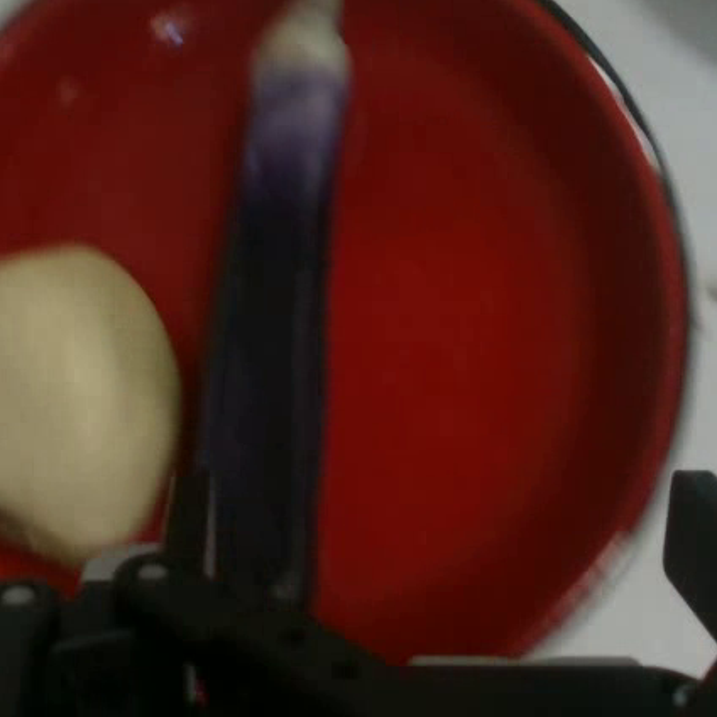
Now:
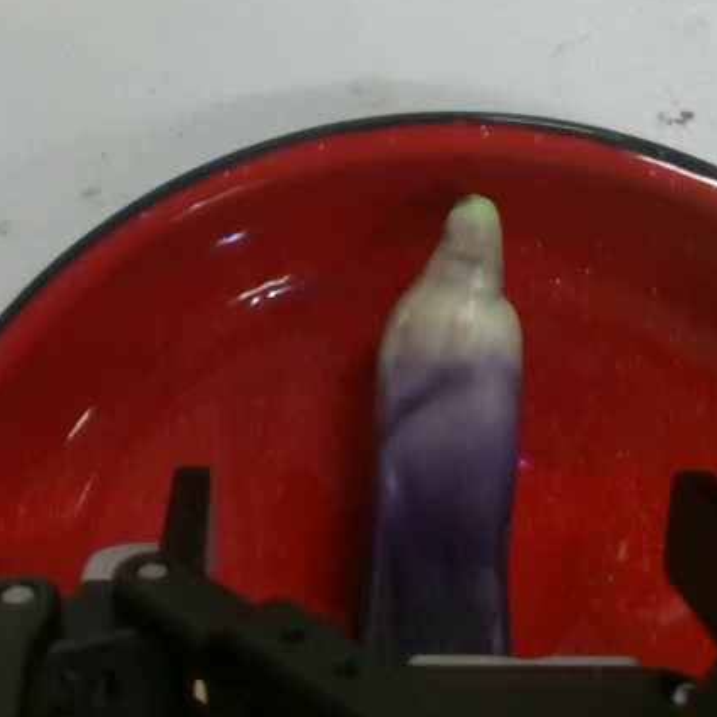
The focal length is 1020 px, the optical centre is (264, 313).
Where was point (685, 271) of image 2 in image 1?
[474, 36]
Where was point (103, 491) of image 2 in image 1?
[61, 173]
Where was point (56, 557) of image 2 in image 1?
[24, 216]
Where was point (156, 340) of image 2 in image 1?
[106, 64]
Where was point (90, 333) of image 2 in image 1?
[57, 49]
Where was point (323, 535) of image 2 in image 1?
[213, 215]
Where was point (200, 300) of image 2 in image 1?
[140, 36]
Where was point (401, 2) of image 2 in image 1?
out of view
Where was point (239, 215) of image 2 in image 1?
out of view
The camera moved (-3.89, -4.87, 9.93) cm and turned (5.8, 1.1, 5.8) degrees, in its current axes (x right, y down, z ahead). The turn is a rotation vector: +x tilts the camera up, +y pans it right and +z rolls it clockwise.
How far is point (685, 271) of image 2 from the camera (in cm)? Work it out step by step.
Same point in image 1: (474, 36)
Lens distortion: small
Corrected for the turn = (474, 36) rotated by (-5.8, -1.1, -5.8) degrees = (426, 127)
Parallax in x = 426 − 685 = -259 px
Pixels from centre = 426 − 264 = 162 px
Depth = (focal length × move right − pixels from centre × move ahead) / parallax = (1020 × (-3.89) − 162 × 9.93) / (-259) = (-3967.8 − 1608.66) / (-259) = -5576.46 / (-259) = 21.5 cm
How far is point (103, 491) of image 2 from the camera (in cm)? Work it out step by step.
Same point in image 1: (61, 173)
Lens distortion: small
Corrected for the turn = (61, 173) rotated by (-5.8, -1.1, -5.8) degrees = (34, 299)
Parallax in y = 299 − 491 = -192 px
Pixels from centre = 299 − 313 = -14 px
Depth = (focal length × move down − pixels from centre × move ahead) / parallax = (1020 × (-4.87) − (-14) × 9.93) / (-192) = (-4967.4 − (-139.02)) / (-192) = -4828.38 / (-192) = 25.1 cm
